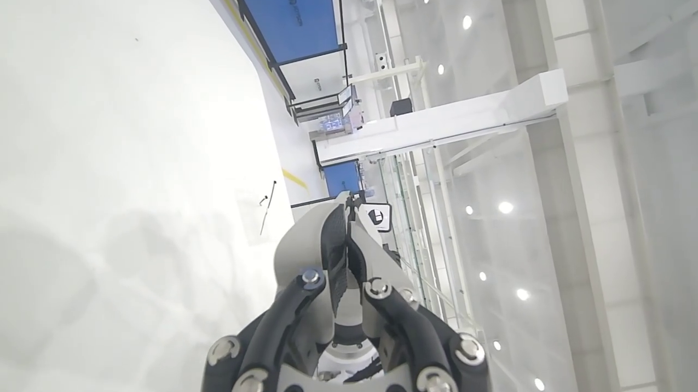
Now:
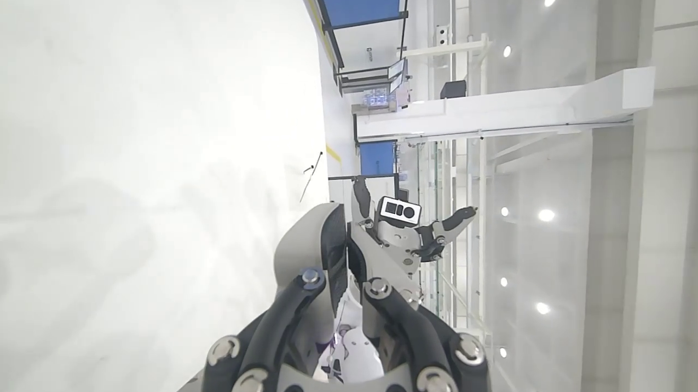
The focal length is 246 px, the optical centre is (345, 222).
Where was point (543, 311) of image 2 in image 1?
[524, 297]
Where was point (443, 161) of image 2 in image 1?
[404, 172]
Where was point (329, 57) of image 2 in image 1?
[279, 91]
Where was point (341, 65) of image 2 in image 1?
[293, 97]
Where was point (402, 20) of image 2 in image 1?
[342, 51]
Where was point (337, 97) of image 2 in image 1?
[293, 127]
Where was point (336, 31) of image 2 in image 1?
[282, 67]
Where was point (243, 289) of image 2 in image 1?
[204, 336]
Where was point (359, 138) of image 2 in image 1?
[321, 162]
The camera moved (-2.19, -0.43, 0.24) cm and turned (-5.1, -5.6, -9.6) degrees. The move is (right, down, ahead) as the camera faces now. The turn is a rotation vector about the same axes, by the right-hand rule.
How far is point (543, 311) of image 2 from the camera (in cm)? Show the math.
Same point in image 1: (524, 297)
Lens distortion: small
With the camera's turn undone = (524, 297) rotated by (5.1, 5.6, 9.6) degrees = (543, 310)
Disparity in y = 310 - 311 = -1 px, too small to triangulate
Depth ≈ 344.1 cm
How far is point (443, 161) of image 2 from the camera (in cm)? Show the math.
Same point in image 1: (404, 172)
Lens distortion: small
With the camera's turn undone = (404, 172) rotated by (5.1, 5.6, 9.6) degrees = (441, 160)
Disparity in x = 441 - 443 = -2 px, too small to triangulate
Depth ≈ 506.7 cm
